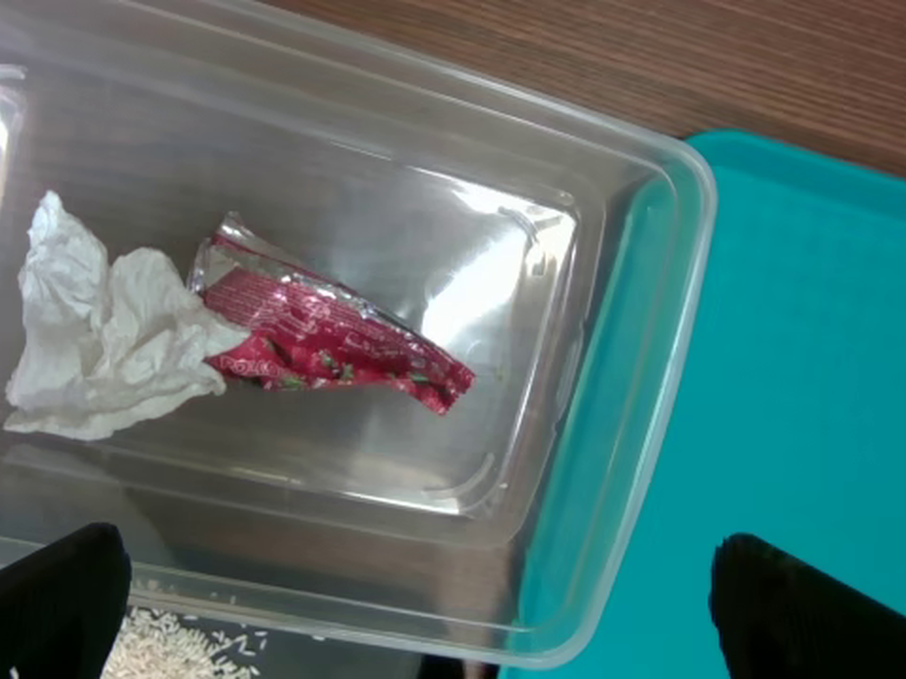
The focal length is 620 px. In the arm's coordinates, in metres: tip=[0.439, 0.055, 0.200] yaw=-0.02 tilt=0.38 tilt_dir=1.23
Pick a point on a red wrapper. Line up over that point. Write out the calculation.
Red wrapper: pixel (327, 342)
Where the gripper would land: (370, 382)
Offset right in the picture ≈ -0.018 m
Offset up in the picture ≈ 0.018 m
Picture right, in the arm's axes = (cos(yaw), sin(yaw)) = (cos(-0.02), sin(-0.02)) = (1.000, -0.020)
Picture up, in the arm's axes = (-sin(yaw), cos(yaw)) = (0.020, 1.000)
Move = offset right × picture right + offset up × picture up = -0.018 × (1.000, -0.020) + 0.018 × (0.020, 1.000) = (-0.018, 0.018) m
Target = tip + move = (0.439, 0.055) + (-0.018, 0.018) = (0.421, 0.073) m
Distance to move = √((-0.018)² + 0.018²) = 0.025 m
Lined up to begin with (within 0.02 m)? 0.025 ≥ 0.02, so no
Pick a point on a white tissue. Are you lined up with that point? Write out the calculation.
White tissue: pixel (125, 331)
Where the gripper would land: (370, 382)
Offset right in the picture ≈ -0.096 m
Offset up in the picture ≈ 0.023 m
Picture right, in the arm's axes = (cos(yaw), sin(yaw)) = (cos(-0.02), sin(-0.02)) = (1.000, -0.020)
Picture up, in the arm's axes = (-sin(yaw), cos(yaw)) = (0.020, 1.000)
Move = offset right × picture right + offset up × picture up = -0.096 × (1.000, -0.020) + 0.023 × (0.020, 1.000) = (-0.096, 0.025) m
Target = tip + move = (0.439, 0.055) + (-0.096, 0.025) = (0.343, 0.080) m
Distance to move = √((-0.096)² + 0.025²) = 0.099 m
Lined up (within 0.02 m)? 0.099 ≥ 0.02, so no
